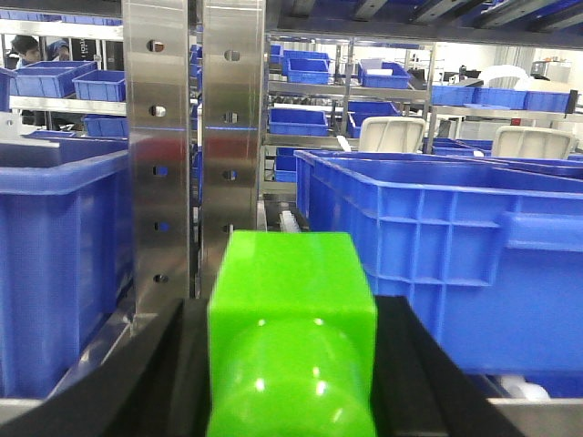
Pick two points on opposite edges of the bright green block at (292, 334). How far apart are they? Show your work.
Actual size ≈ 3.2 cm
Edge pixels: (209, 334), (374, 334)
Size in the image = 374 - 209 = 165 px
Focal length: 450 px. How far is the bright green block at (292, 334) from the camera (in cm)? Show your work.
Distance = focal length × actual size / size in the image = 450 × 3.2 / 165 = 8.7 cm
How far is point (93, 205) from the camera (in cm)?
34.9
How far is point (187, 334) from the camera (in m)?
0.102
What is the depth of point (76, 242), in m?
0.321
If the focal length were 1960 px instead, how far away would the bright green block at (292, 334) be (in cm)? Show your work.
Distance = focal length × actual size / size in the image = 1960 × 3.2 / 165 = 38.0 cm
